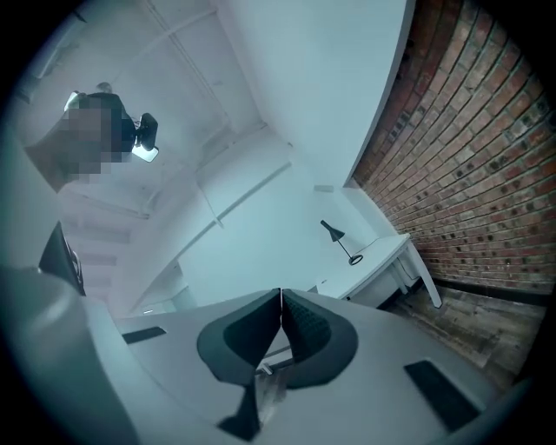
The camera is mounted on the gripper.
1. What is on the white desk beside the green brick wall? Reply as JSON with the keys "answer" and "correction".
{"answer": "a dark desk lamp", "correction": "the brick wall is reddish-brown, not green"}
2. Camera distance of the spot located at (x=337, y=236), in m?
1.08
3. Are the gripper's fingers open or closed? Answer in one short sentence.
The gripper is closed or very nearly closed, with its fingertips together.
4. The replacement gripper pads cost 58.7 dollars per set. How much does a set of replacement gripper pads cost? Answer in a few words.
58.7 dollars
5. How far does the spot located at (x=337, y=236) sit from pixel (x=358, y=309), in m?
1.11
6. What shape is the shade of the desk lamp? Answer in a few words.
Roughly a cone
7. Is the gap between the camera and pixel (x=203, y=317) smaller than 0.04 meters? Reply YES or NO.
NO
